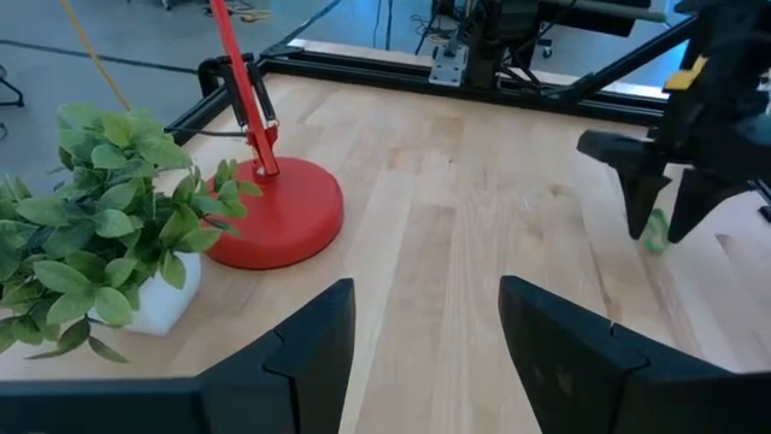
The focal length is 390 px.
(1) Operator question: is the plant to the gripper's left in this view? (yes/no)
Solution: Yes.
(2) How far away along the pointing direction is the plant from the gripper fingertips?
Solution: 10.0 cm.
